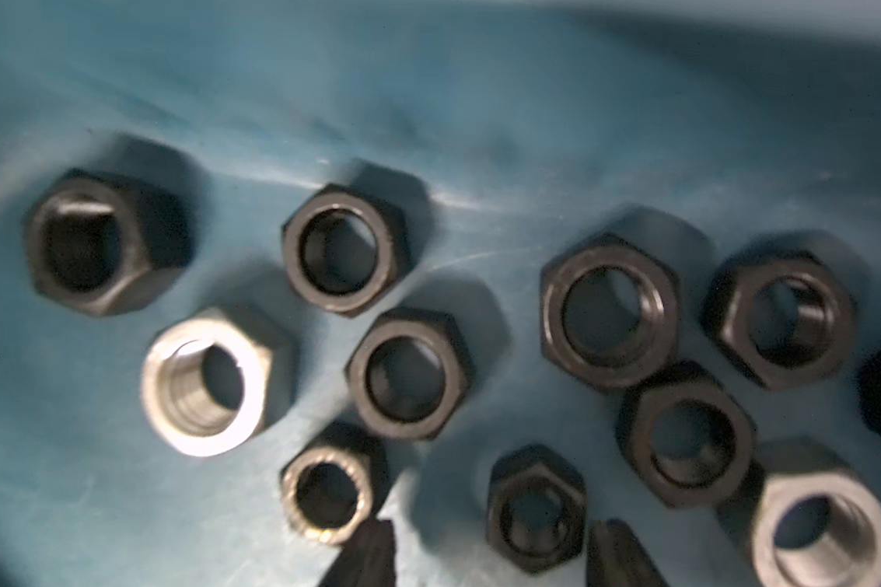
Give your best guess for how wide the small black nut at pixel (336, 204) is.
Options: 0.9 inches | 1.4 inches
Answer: 0.9 inches
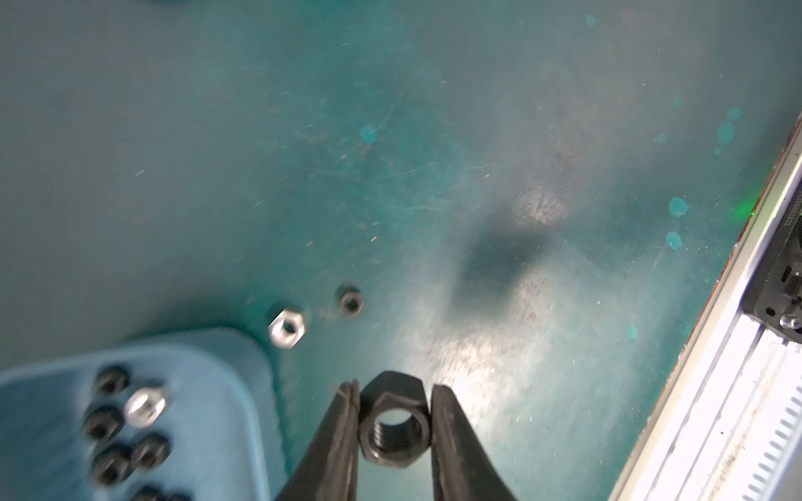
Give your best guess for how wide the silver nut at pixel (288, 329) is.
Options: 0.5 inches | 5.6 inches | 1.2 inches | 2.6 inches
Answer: 1.2 inches
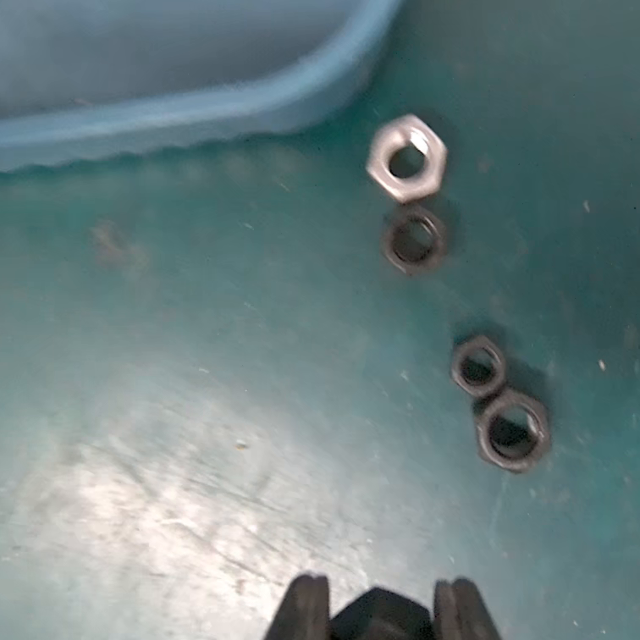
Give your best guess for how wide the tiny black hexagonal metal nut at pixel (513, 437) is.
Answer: 1.0 inches
